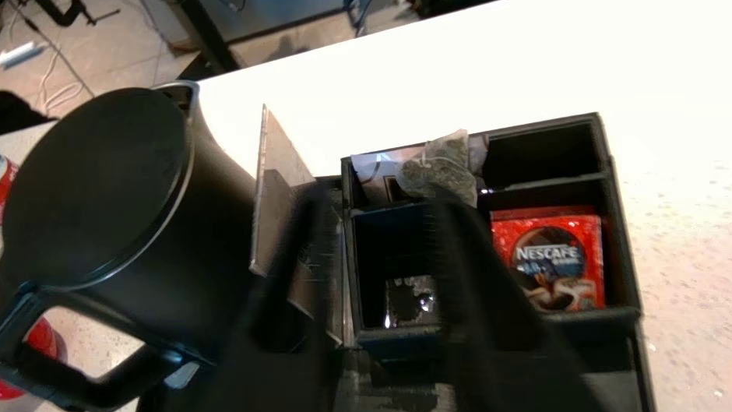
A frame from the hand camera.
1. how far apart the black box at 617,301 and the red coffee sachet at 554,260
Approximately 42 millimeters.
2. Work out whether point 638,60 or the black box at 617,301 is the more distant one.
Point 638,60.
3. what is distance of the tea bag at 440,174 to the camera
Approximately 325 millimeters.
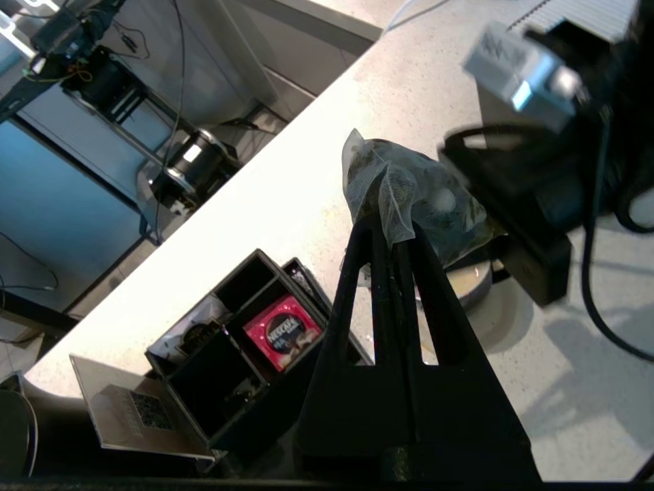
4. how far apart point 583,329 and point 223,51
Approximately 1607 millimeters.
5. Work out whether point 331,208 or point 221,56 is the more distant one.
Point 221,56.
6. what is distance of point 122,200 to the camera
Approximately 1934 millimeters.
